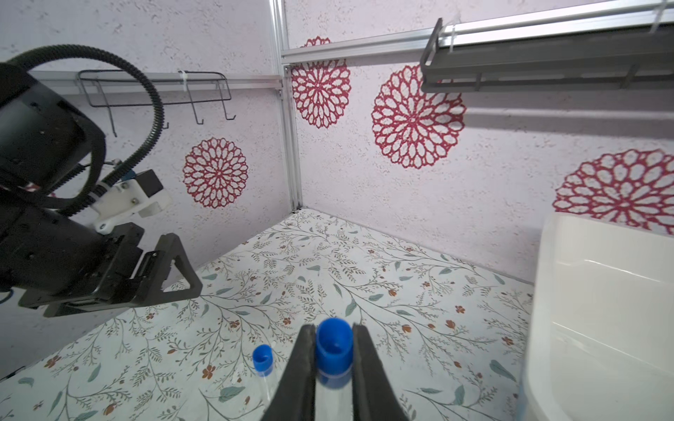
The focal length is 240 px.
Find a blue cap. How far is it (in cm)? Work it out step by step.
Position in the image: (333, 334)
Opposite edges: (316, 346), (352, 346)
Size in pixels = 352 - 316 = 36 px
Real size ≈ 1.3 cm
Depth = focal length · real size / size in pixels = 240 · 1.3 / 36 = 8.7 cm
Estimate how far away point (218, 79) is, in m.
0.526
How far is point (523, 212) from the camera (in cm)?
46.9
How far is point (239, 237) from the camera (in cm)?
70.4
